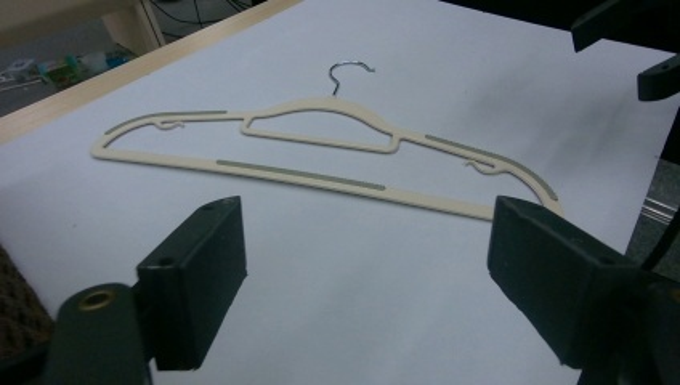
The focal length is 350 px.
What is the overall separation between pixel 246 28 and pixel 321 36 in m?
0.139

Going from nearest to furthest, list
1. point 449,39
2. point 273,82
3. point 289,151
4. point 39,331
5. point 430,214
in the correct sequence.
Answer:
point 39,331 < point 430,214 < point 289,151 < point 273,82 < point 449,39

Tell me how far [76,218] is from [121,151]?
0.253 feet

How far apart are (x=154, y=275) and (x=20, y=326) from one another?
19.5 cm

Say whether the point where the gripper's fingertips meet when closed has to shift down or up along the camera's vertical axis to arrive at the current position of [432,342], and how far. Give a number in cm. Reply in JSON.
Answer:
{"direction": "down", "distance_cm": 8.2}

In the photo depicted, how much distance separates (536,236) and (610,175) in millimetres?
280

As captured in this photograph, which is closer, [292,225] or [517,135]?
[292,225]

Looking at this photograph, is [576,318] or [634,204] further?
[634,204]

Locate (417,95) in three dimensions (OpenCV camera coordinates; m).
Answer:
(0.083, -0.105, 0.375)

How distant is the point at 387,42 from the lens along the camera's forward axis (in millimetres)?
456

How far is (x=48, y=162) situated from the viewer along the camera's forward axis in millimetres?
320

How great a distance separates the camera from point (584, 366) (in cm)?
7.0

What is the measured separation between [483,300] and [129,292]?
8.35 inches

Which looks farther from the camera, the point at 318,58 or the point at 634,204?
the point at 318,58

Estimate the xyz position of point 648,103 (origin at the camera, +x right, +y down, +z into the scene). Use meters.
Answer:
(0.318, -0.092, 0.356)

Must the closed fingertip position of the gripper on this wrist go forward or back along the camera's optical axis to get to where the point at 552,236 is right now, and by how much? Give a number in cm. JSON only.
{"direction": "back", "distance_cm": 3.7}

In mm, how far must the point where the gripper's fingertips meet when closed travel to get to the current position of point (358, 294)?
129

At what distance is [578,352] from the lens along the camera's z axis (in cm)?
7.0

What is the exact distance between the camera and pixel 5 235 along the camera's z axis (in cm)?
26.7

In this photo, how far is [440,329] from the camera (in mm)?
212

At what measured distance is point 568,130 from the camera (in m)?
0.331

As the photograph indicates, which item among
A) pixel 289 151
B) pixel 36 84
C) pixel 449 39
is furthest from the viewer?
pixel 36 84

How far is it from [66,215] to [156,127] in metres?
0.117

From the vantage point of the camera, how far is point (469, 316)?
216mm

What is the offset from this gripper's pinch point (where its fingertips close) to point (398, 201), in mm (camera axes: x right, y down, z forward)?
(37, -1, 164)

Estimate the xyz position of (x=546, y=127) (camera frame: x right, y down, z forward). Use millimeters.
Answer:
(199, -63, 334)

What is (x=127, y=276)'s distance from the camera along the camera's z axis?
24.0 centimetres
